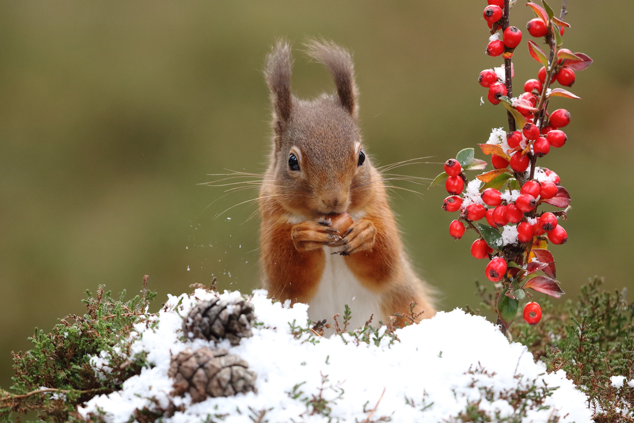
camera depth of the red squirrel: 54.5 centimeters.
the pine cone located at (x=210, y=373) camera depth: 41.1 centimeters.
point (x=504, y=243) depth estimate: 45.9 centimeters.
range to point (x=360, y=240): 54.3 centimeters.
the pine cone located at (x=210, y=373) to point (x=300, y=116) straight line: 23.1 centimeters.
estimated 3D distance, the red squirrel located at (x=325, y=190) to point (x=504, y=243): 13.1 centimeters.
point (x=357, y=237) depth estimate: 54.3 centimeters.
